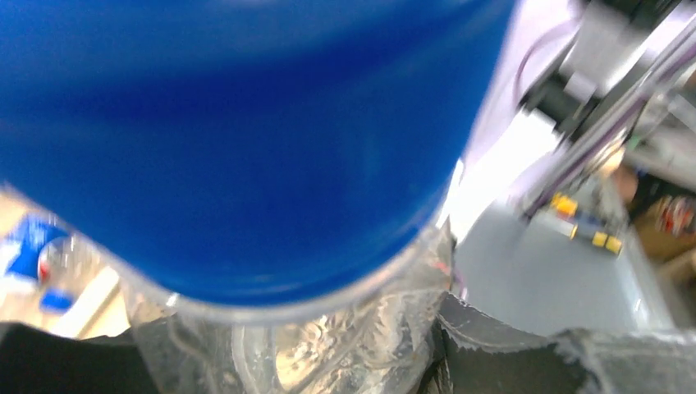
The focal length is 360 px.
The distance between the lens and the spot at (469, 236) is 69.8 cm.
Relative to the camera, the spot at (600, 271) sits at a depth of 73.9 cm.
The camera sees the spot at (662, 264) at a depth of 185.4 cm.
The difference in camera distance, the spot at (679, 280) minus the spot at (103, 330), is 134.0 cm.
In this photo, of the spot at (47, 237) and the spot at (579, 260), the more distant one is the spot at (579, 260).
